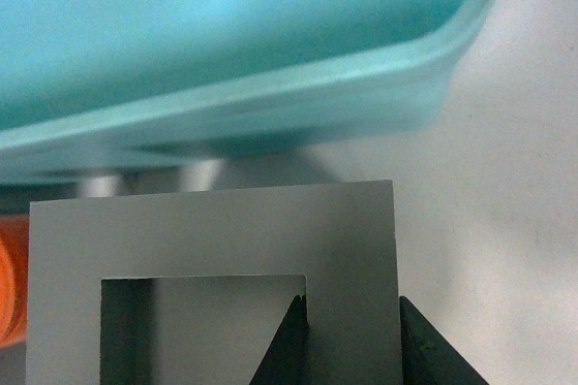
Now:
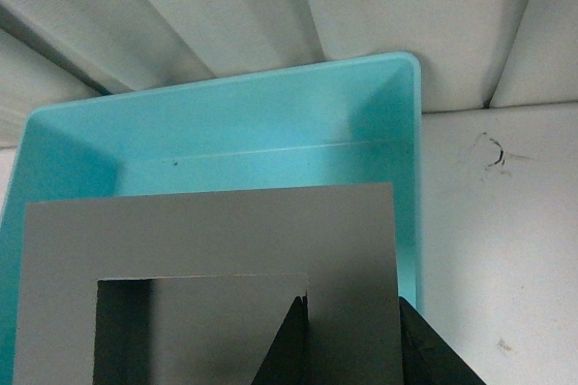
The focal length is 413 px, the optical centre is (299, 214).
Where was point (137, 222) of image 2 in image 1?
moved
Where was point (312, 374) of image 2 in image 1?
on the gripper
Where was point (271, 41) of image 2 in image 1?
out of view
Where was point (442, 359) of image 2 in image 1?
on the gripper
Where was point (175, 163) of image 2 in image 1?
out of view
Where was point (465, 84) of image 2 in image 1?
out of view
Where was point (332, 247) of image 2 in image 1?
moved
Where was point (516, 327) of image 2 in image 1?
out of view
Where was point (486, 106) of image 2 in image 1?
out of view
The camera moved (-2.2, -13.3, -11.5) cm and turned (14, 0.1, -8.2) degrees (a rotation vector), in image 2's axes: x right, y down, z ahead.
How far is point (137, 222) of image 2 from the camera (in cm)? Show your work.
Match in image 1: it moved, so can't triangulate
Estimated depth: about 9.4 cm
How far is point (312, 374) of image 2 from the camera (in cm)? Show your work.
Match in image 1: it moves with the camera, so can't triangulate
Estimated depth: about 8.6 cm
